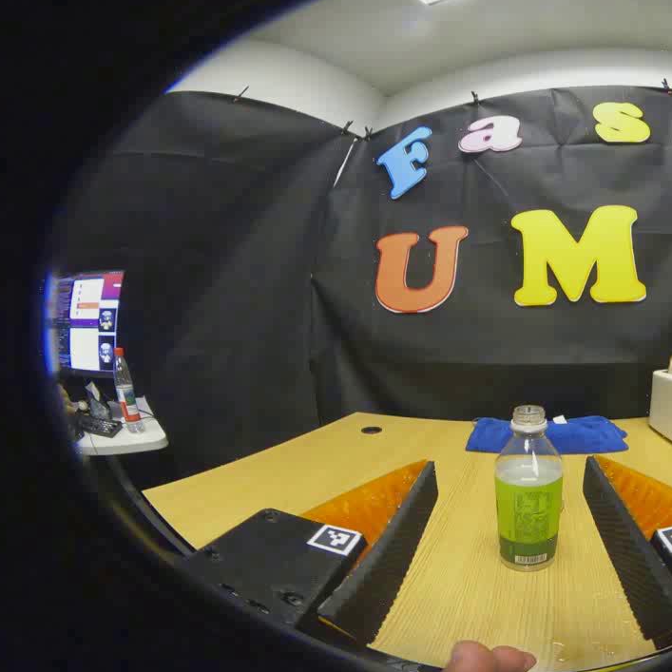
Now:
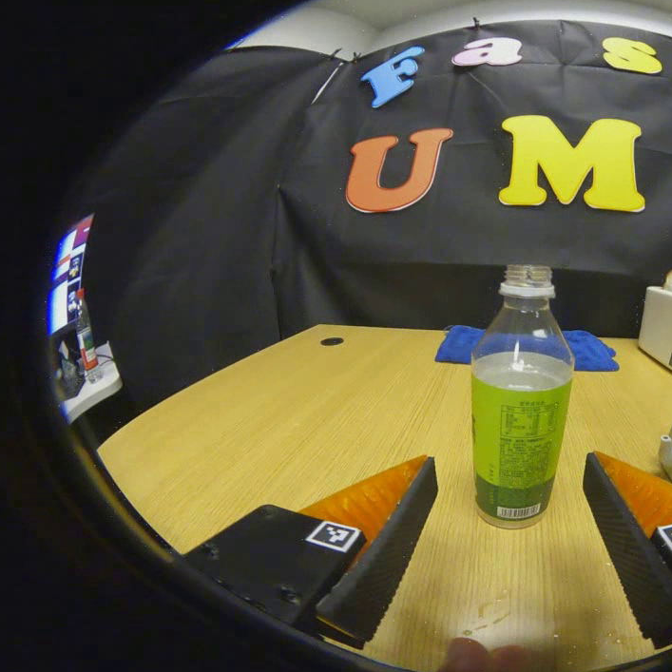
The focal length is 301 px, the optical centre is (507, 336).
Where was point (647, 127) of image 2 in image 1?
[642, 209]
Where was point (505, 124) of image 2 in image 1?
[513, 221]
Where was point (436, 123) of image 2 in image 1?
[452, 219]
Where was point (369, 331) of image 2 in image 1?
[404, 421]
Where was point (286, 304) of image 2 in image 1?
[325, 394]
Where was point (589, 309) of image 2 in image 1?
[604, 394]
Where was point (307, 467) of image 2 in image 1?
hidden
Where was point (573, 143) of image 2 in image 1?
[576, 237]
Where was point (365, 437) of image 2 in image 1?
hidden
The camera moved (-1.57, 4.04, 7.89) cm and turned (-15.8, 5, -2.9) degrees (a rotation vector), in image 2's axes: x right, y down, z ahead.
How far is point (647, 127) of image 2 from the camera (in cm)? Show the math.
In image 1: (642, 209)
Lens distortion: too large to triangulate
Estimated depth ≈ 48.0 cm
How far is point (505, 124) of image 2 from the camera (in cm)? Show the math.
In image 1: (513, 221)
Lens distortion: too large to triangulate
Estimated depth ≈ 52.1 cm
